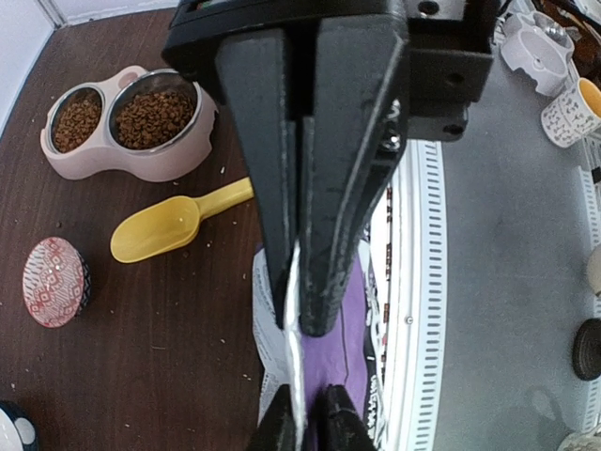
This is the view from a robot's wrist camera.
How much left-right adjustment before the fingers are lined up with the kibble at (155, 116)? Roughly is fine. 8 inches left.
so is the yellow scoop at (165, 225) left of the tool tip or what Yes.
Along the viewing direction, how far away is the yellow scoop at (165, 225)? Roughly is fine. 14 inches.
What distance along the pointing axis separates the jaws from the kibble at (155, 116)? Roughly is fine. 13 inches.
